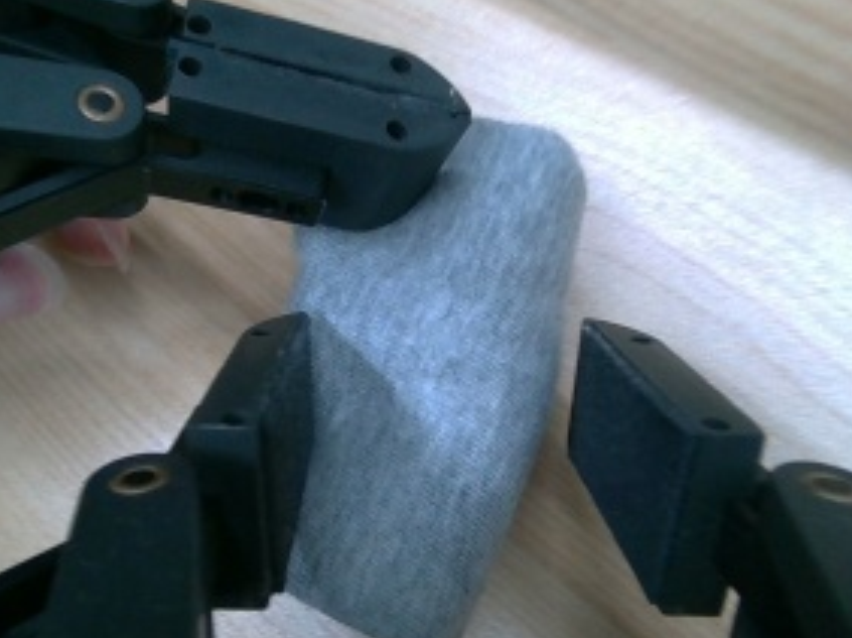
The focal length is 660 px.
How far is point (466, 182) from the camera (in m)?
0.088
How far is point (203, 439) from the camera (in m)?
0.068
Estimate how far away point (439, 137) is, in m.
0.088
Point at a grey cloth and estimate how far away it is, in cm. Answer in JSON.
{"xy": [427, 294], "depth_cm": 8.5}
